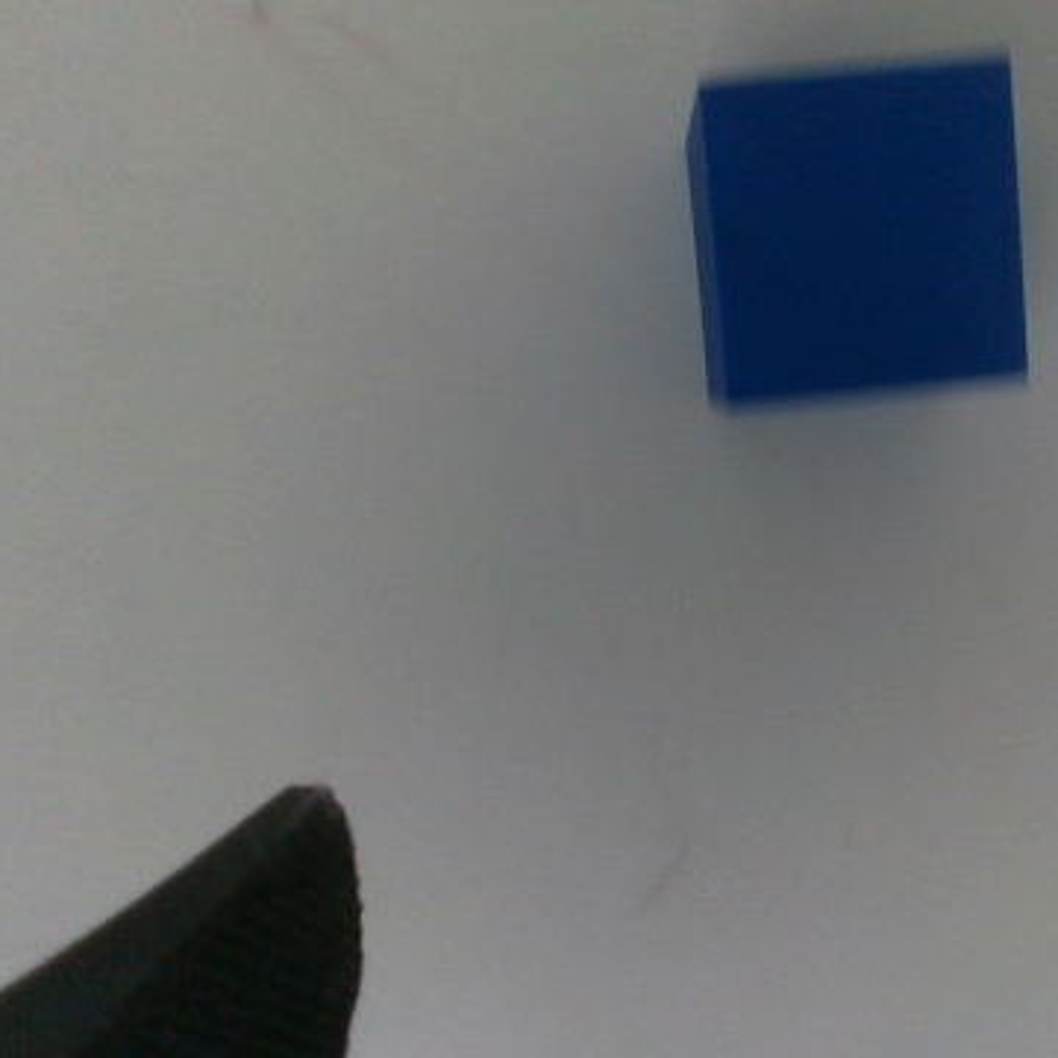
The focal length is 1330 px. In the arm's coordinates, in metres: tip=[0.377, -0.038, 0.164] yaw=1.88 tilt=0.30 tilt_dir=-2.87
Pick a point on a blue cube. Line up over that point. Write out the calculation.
Blue cube: at (853, 180)
Where the gripper would land: (718, 642)
Error right in the picture ≈ 0.020 m
Error up in the picture ≈ 0.082 m
Picture right, in the arm's axes = (cos(yaw), sin(yaw)) = (cos(1.88), sin(1.88)) = (-0.304, 0.953)
Picture up, in the arm's axes = (-sin(yaw), cos(yaw)) = (-0.953, -0.304)
Move = error right × picture right + error up × picture up = 0.020 × (-0.304, 0.953) + 0.082 × (-0.953, -0.304) = (-0.084, -0.006) m
Target = tip + move = (0.377, -0.038) + (-0.084, -0.006) = (0.293, -0.044) m
Distance to move = √((-0.084)² + (-0.006)²) = 0.084 m
Lined up to begin with (within 0.02 m)? 0.084 ≥ 0.02, so no
